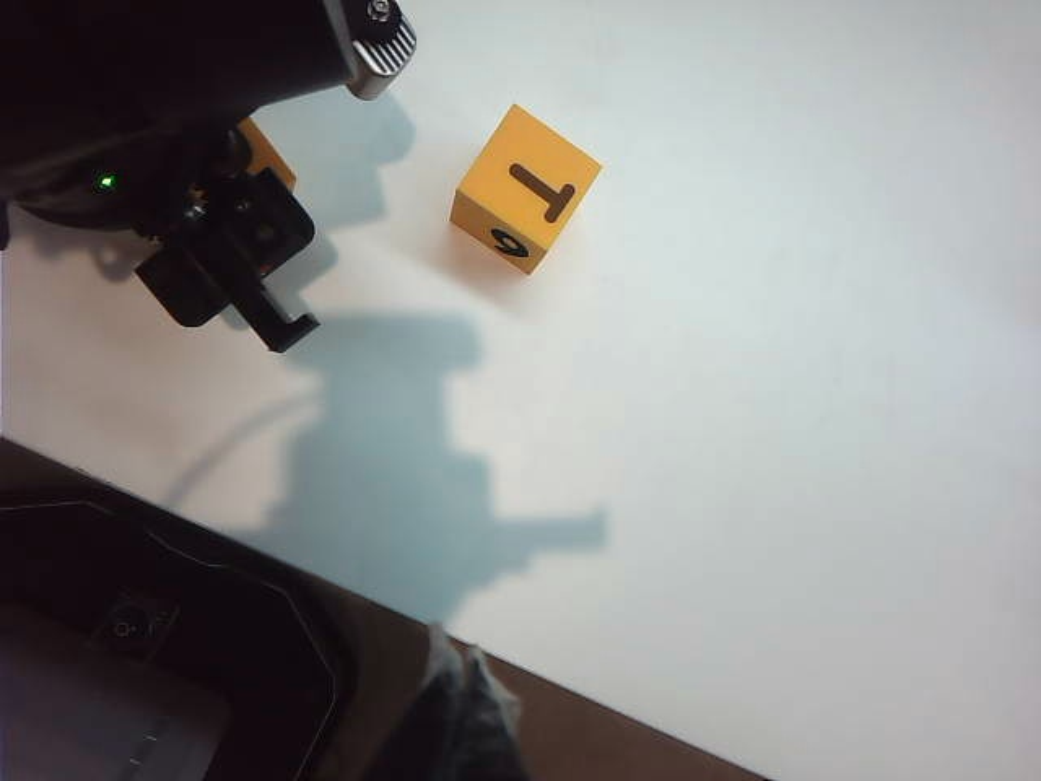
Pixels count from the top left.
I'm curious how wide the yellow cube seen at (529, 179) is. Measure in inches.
About 2.0 inches, judging by the image.
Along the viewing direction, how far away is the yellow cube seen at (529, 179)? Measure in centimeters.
34.2 centimeters.
